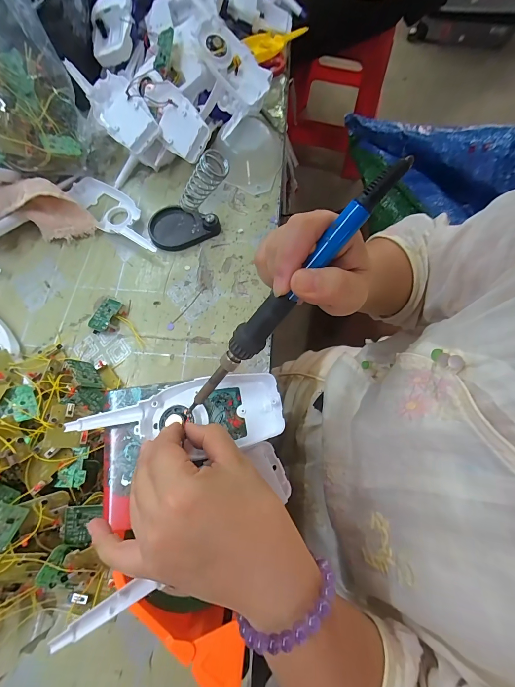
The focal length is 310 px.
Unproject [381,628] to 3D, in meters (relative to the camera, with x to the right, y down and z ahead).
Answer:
(0.093, 0.214, 0.233)

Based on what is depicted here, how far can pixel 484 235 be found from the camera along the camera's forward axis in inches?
10.44

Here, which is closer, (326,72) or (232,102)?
(232,102)

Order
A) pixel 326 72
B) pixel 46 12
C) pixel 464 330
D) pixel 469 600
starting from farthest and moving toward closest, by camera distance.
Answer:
1. pixel 326 72
2. pixel 46 12
3. pixel 464 330
4. pixel 469 600

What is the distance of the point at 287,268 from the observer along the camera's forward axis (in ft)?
0.581

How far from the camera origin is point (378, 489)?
10.58 inches

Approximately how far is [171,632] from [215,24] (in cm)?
65.8

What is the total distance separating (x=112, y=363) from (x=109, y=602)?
0.234 metres

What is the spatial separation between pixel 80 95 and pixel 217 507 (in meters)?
0.541

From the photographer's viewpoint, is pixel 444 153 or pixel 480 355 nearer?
pixel 480 355

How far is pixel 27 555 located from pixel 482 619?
342 millimetres

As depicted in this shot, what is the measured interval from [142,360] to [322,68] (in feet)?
4.850

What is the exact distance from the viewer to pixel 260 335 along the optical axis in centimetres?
20.2

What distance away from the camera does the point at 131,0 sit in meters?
0.448

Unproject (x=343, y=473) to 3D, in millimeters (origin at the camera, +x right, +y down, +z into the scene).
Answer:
(88, 133, 316)

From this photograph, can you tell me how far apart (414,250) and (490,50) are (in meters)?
2.219

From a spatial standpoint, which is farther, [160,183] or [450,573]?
[160,183]

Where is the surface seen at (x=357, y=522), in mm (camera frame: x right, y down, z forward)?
(90, 161, 278)

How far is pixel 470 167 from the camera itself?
72.0 centimetres

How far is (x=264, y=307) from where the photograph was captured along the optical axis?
0.648 feet

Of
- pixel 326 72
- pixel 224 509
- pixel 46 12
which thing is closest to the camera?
pixel 224 509

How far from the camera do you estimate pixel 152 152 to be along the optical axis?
1.456ft

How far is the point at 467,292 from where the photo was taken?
28.0 cm
